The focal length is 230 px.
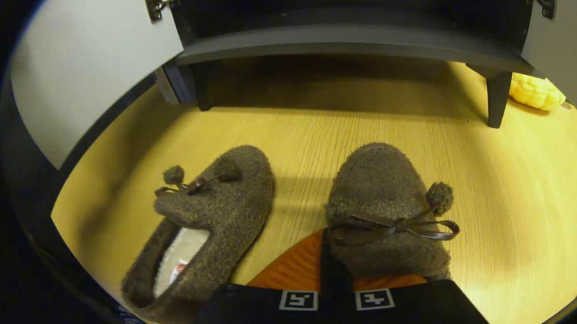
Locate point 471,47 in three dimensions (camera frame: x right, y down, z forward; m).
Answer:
(0.192, -0.137, 0.146)

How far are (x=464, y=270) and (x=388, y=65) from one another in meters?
0.425

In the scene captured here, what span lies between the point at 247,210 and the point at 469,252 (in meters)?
0.208

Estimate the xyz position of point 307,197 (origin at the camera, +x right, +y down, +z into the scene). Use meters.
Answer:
(0.018, 0.042, 0.233)

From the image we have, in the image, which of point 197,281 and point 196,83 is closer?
point 197,281

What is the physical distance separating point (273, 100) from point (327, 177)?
194mm

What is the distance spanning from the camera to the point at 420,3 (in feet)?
0.918

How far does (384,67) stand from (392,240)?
399 millimetres

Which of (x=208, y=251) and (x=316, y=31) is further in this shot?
(x=316, y=31)

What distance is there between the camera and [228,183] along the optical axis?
0.190m

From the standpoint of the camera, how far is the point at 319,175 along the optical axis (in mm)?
247

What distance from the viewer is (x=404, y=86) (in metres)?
0.321

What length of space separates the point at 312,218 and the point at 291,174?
0.067 meters

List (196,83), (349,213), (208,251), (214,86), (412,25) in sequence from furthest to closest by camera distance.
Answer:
(214,86) → (196,83) → (412,25) → (208,251) → (349,213)

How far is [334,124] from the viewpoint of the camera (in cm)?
29.7

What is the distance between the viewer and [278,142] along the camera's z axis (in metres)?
0.298

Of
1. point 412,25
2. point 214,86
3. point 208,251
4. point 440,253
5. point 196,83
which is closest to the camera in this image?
point 440,253

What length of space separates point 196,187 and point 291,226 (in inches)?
3.97

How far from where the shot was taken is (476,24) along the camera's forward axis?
0.626 ft

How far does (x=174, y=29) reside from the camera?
239 mm

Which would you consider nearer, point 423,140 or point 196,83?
point 423,140

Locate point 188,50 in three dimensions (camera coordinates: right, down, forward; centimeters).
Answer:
(-15.9, -17.6, 27.0)

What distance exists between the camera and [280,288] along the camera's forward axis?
0.085 m
